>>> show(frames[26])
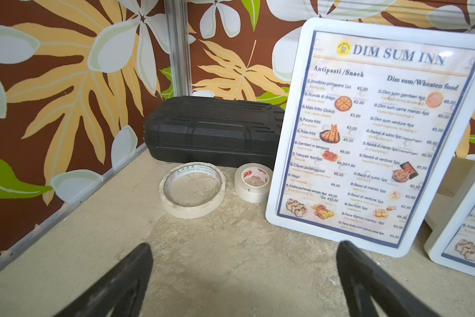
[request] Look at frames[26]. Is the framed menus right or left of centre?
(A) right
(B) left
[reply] A
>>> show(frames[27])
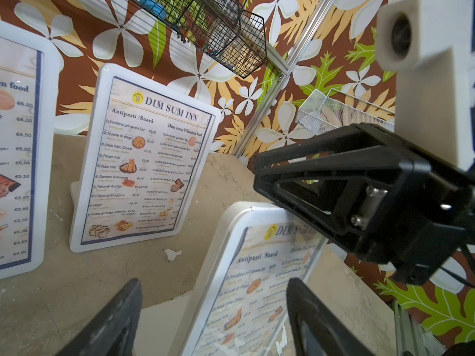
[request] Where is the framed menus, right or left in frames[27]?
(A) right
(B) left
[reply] B
